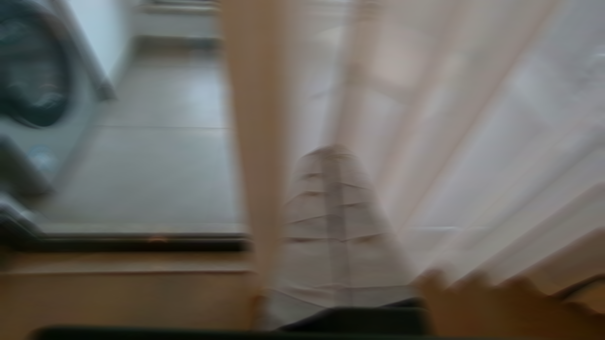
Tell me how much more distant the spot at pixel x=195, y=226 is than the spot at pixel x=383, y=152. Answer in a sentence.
I'd say 70 cm.

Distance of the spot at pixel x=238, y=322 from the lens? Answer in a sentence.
The depth is 106 cm.

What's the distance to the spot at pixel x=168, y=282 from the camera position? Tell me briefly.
About 113 cm from the camera.

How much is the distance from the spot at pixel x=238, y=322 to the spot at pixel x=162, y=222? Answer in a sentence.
My estimate is 53 cm.

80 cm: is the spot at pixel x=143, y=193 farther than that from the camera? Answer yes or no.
yes

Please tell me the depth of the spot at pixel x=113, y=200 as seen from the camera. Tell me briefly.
Around 132 cm.

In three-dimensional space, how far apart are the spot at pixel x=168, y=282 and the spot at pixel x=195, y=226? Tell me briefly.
About 24 cm apart.

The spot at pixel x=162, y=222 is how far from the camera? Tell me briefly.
About 129 cm from the camera.

